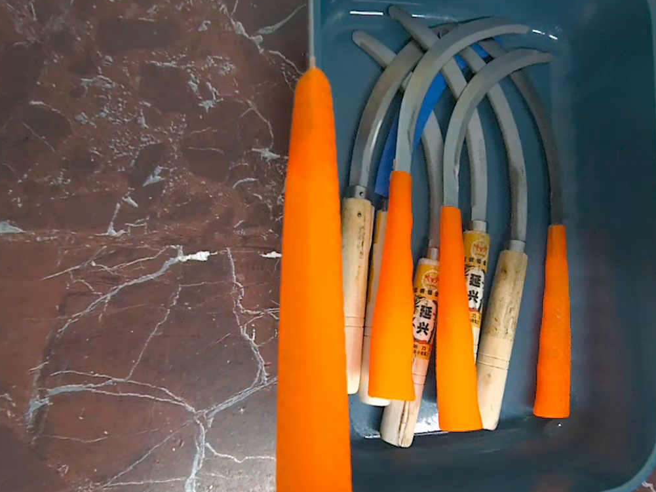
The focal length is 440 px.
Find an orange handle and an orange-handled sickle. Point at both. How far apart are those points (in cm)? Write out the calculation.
Orange handle: pixel (554, 325), depth ≈ 35.3 cm
Orange-handled sickle: pixel (392, 308), depth ≈ 28.5 cm
Offset across the image ≈ 14.2 cm
Depth offset = 35.3 - 28.5 = 6.8 cm
Distance = √(offset across the image² + depth offset²) = √(14.2² + 6.8²) = 15.7 cm
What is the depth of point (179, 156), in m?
0.30
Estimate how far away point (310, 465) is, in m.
0.09
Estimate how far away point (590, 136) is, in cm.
35.2
